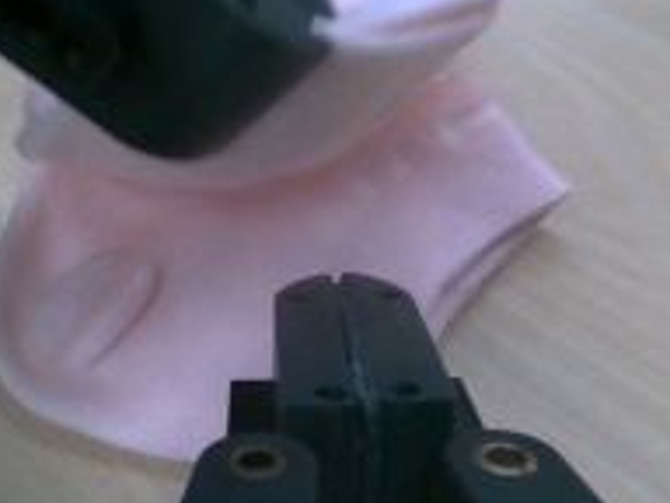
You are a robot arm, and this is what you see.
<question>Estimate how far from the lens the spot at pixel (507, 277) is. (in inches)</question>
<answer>5.3 in.</answer>
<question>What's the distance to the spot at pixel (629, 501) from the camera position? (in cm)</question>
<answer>11.6 cm.</answer>
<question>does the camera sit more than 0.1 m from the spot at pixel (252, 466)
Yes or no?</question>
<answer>No.</answer>
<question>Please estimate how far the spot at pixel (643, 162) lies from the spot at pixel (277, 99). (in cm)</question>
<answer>10.0 cm.</answer>
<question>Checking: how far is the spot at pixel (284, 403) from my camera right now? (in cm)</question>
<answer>7.1 cm.</answer>
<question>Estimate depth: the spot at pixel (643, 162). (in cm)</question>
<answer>15.5 cm.</answer>
